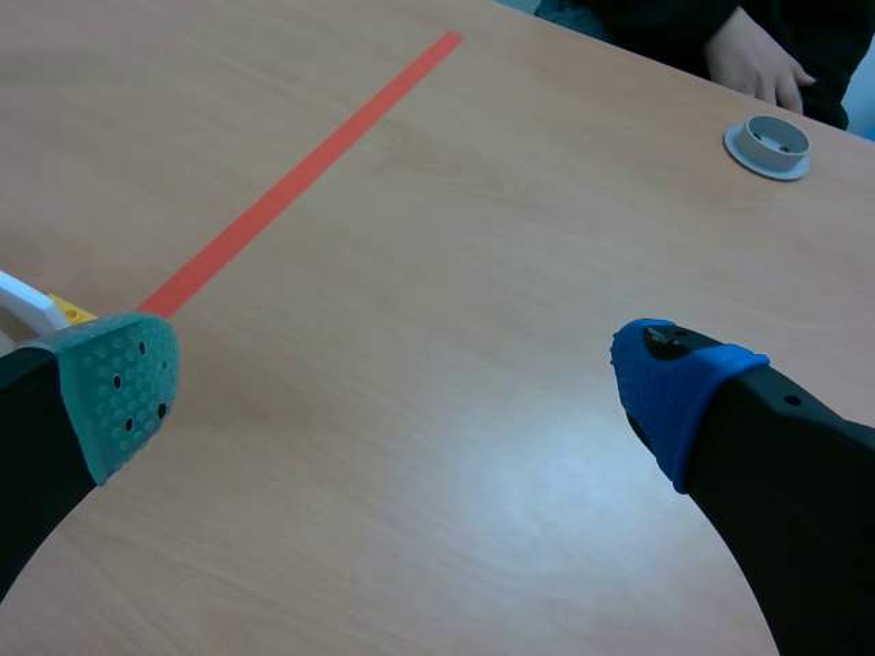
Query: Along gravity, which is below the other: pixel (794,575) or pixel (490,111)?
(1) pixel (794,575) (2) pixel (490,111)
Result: (2) pixel (490,111)
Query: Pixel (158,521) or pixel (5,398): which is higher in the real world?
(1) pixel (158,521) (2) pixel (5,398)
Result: (2) pixel (5,398)
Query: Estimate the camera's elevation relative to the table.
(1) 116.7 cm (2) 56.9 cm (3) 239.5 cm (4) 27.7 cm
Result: (4) 27.7 cm
